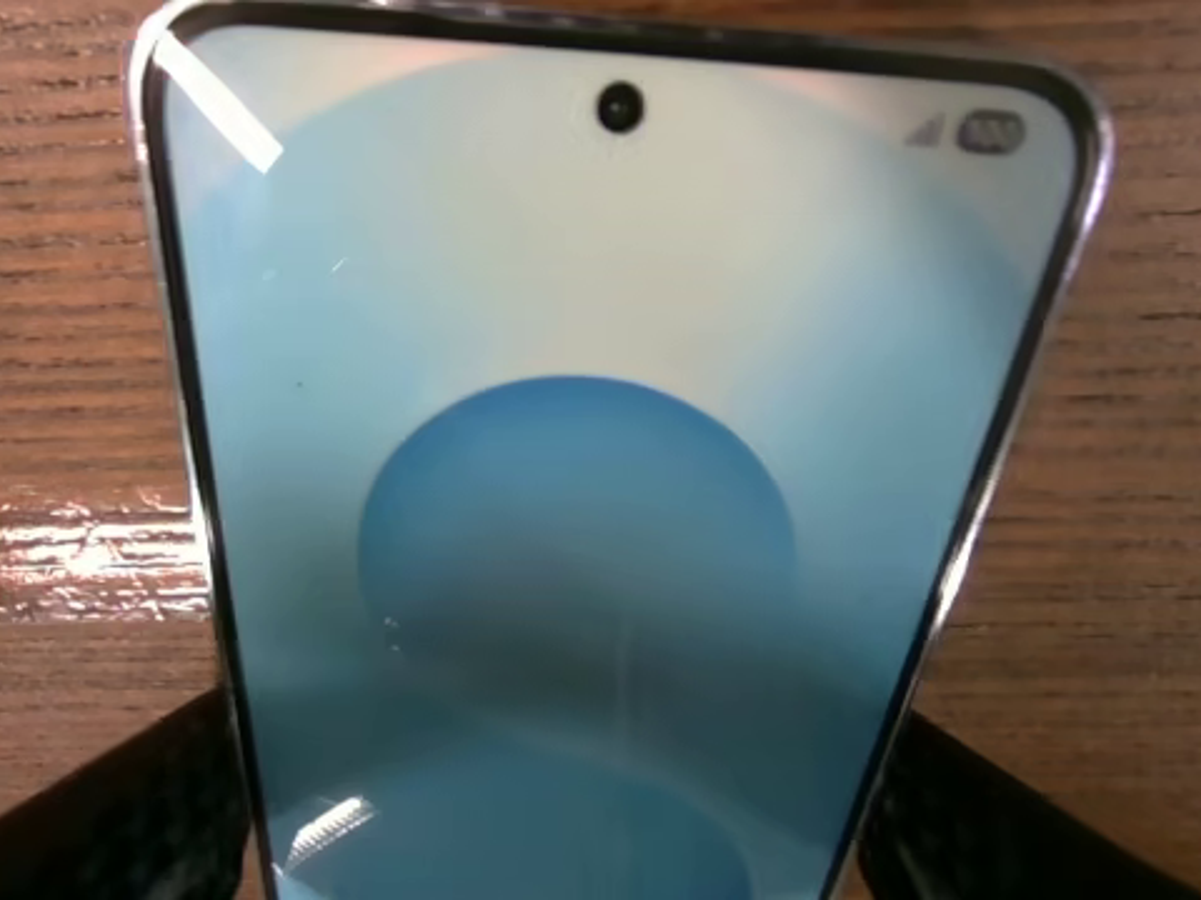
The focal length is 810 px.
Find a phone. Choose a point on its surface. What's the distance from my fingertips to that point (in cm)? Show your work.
Where the fingertips would meet: pixel (556, 740), depth ≈ 9.5 cm
Phone: pixel (616, 276), depth ≈ 6.4 cm
Forward = object depth - fingertip depth = 6.4 - 9.5 = -3.1 cm
Right of the fingertips ≈ 0.5 cm
Down from the fingertips ≈ -4.8 cm
Distance = sqrt(forward^2 + right^2 + down^2) = sqrt((-3.1)^2 + 0.5^2 + (-4.8)^2) = 5.7 cm
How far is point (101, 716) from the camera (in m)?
0.097
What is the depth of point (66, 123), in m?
0.067
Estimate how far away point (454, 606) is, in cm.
7.8
